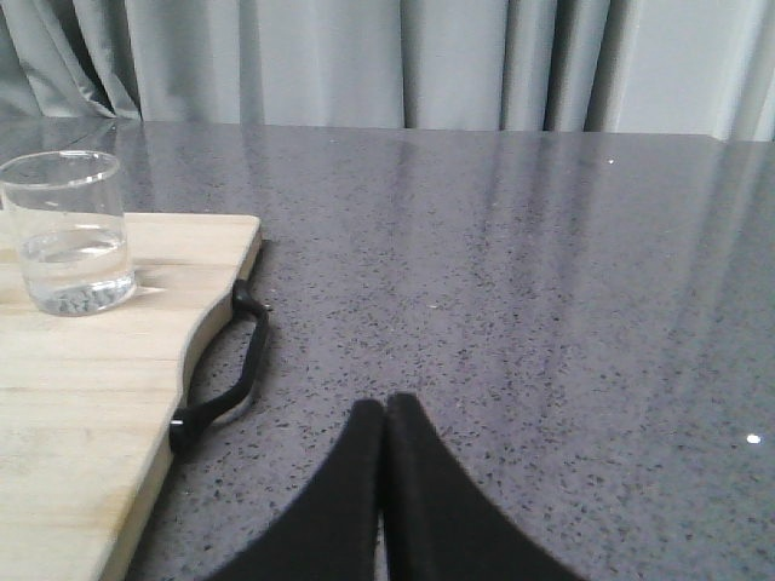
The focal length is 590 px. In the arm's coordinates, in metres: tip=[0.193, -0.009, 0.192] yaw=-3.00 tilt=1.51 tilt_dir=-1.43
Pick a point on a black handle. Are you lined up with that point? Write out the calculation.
Black handle: pixel (189, 423)
Spot straight below the gripper: below the image
Gap right in the image: about -0.071 m
Gap up in the image: about 0.071 m
Image right, in the arm's axes = (cos(yaw), sin(yaw)) = (cos(-3.00), sin(-3.00)) = (-0.990, -0.141)
Image up, in the arm's axes = (-sin(yaw), cos(yaw)) = (0.141, -0.990)
Move = gap right * image right + gap up * image up = -0.071 * (-0.990, -0.141) + 0.071 * (0.141, -0.990) = (0.080, -0.060) m
Target = tip + move = (0.193, -0.009) + (0.080, -0.060) = (0.273, -0.069) m
Distance to move = sqrt(0.080^2 + (-0.060)^2) = 0.100 m
Lined up (within 0.02 m)? 0.100 >= 0.02, so no
